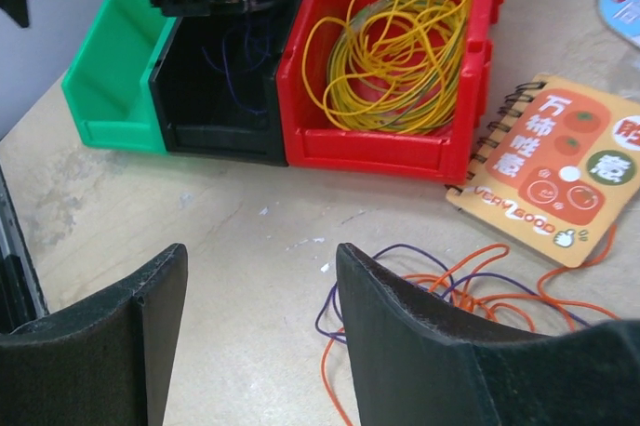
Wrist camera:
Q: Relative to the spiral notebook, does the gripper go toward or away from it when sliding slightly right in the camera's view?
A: toward
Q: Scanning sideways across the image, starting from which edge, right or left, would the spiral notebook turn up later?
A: left
